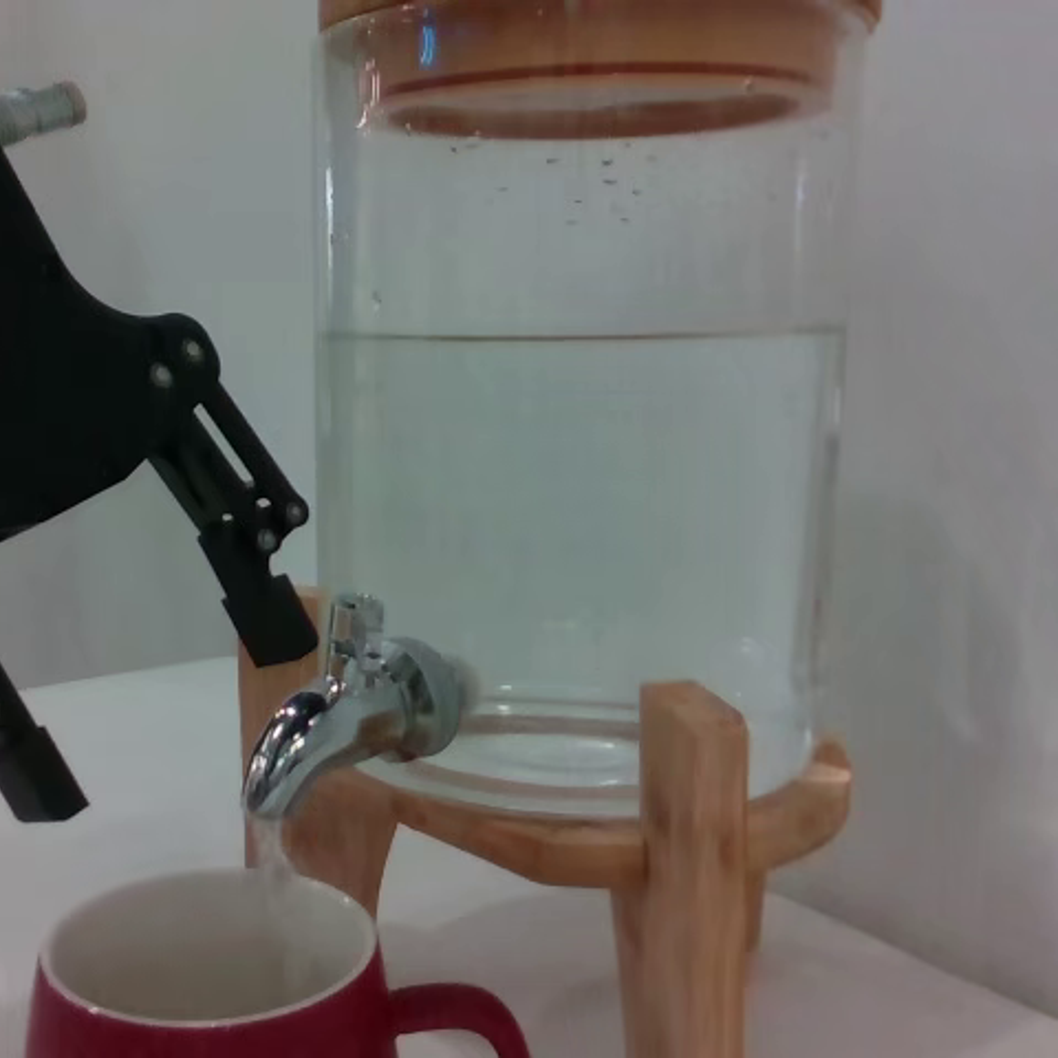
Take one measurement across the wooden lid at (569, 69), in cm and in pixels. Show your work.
Real span ~ 12.4 cm
Endpoints: (360, 69), (834, 69)
Span in pixels = 834 - 360 = 474 px
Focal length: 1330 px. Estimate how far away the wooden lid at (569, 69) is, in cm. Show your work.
Distance = focal length * real span / span in pixels = 1330 * 12.4 / 474 = 34.8 cm
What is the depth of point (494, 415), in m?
0.35
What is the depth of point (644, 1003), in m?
0.36
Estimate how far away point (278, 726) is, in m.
0.36
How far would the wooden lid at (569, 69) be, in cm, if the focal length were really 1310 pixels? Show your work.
Distance = focal length * real span / span in pixels = 1310 * 12.4 / 474 = 34.3 cm
